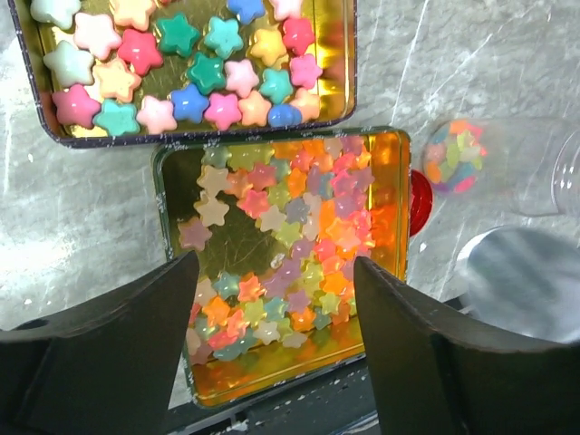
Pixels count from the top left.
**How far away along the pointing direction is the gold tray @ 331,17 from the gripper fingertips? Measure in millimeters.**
Approx. 166mm

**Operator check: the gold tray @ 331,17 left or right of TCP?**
Right

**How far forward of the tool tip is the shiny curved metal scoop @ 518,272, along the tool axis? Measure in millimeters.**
Approx. 8mm

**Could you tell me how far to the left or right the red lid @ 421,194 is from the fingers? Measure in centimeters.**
Right: 12.4cm

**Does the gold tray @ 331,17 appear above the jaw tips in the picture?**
Yes

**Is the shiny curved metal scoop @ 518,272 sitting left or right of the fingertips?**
Right

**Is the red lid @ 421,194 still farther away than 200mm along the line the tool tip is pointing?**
No

